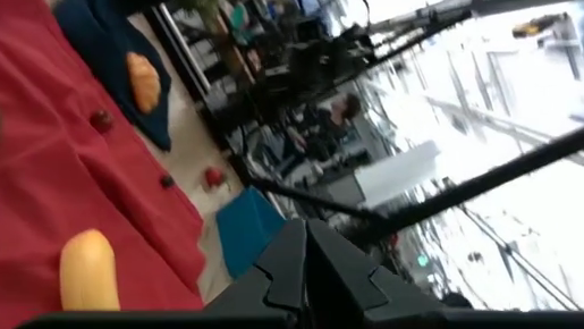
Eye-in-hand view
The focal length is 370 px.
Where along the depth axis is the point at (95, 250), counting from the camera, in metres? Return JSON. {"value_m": 0.247}
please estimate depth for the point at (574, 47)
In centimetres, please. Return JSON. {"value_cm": 291.7}
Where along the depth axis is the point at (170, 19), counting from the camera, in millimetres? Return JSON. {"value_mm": 762}
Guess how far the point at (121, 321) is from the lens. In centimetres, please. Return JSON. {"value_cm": 3.3}
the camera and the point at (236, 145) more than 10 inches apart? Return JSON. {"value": true}
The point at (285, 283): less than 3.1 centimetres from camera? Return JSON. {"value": false}
